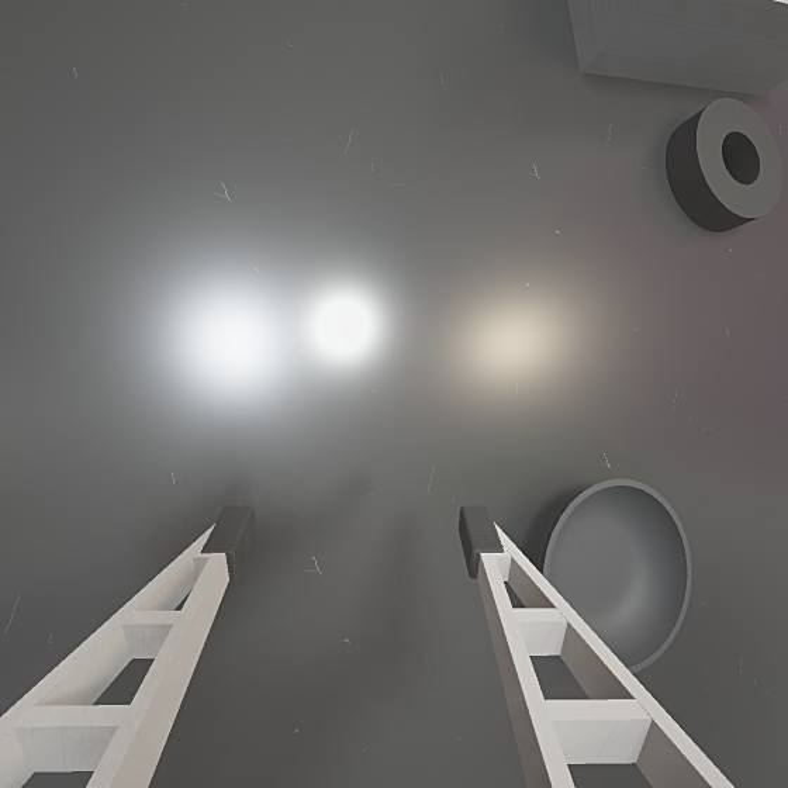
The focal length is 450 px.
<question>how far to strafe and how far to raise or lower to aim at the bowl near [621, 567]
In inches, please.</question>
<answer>5.0 in to the right; 3.2 in down.</answer>
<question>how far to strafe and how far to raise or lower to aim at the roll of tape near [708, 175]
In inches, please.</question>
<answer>7.4 in to the right; 4.1 in up.</answer>
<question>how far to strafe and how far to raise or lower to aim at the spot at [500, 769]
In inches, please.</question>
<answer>2.3 in to the right; 5.7 in down.</answer>
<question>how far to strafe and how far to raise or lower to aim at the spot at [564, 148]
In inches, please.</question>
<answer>4.2 in to the right; 4.6 in up.</answer>
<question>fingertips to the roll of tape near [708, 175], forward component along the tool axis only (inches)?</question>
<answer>6.3 in.</answer>
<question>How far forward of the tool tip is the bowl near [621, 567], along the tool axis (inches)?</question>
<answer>2.4 in.</answer>
